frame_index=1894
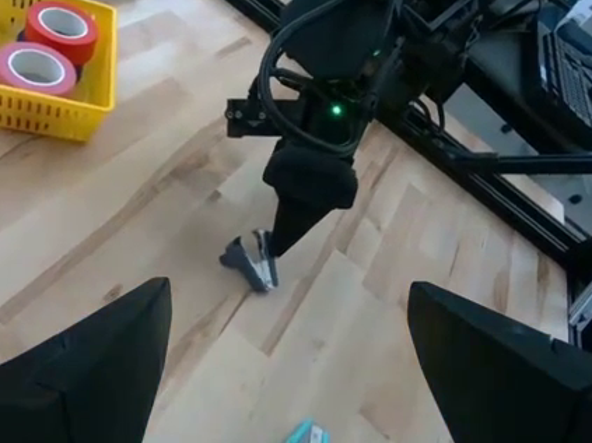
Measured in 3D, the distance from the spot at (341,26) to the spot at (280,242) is 7.3 inches.
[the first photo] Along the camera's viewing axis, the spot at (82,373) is 2.4 inches out.
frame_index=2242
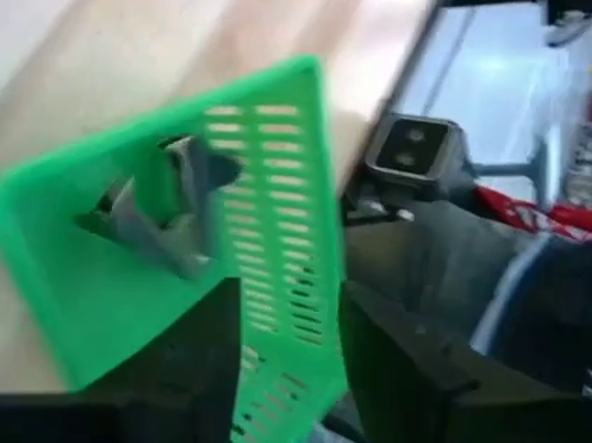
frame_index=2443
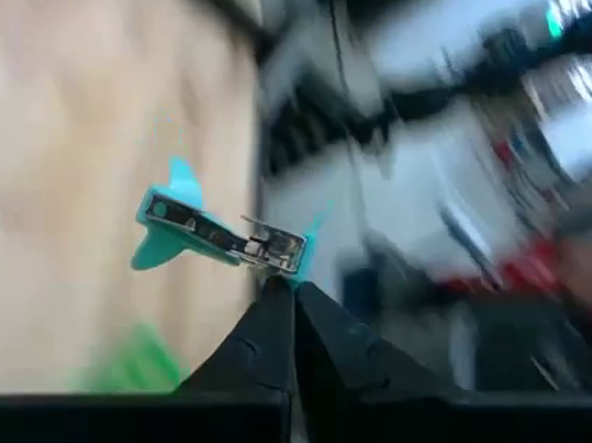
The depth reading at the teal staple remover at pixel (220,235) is 4.4 inches.
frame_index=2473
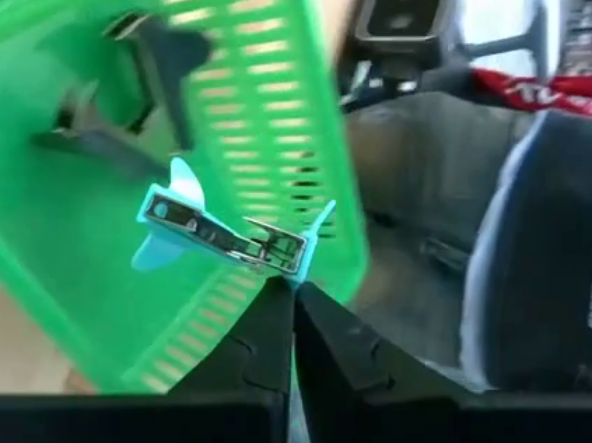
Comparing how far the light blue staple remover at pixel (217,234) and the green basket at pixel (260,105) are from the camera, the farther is the green basket.
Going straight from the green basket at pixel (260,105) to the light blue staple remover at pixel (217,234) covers 2.8 inches.
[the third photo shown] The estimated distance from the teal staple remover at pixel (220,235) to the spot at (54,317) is 8.5 inches.
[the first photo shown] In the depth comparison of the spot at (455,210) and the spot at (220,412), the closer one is the spot at (220,412).
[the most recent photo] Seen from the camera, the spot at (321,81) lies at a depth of 5.9 inches.
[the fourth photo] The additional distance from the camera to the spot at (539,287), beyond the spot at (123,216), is 15.3 inches.
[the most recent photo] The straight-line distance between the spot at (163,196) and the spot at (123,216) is 2.3 inches.
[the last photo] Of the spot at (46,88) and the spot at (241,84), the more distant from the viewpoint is the spot at (241,84).
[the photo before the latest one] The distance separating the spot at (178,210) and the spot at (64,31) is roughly 14.5 inches.
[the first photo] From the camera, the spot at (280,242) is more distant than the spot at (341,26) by 4.8 inches.
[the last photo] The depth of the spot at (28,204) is 5.0 inches.
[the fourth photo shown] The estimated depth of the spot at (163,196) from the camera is 4.2 inches.
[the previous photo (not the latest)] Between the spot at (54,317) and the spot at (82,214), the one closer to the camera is the spot at (54,317).
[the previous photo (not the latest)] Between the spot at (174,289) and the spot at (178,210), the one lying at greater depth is the spot at (174,289).
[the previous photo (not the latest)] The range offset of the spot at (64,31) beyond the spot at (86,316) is 3.8 inches.
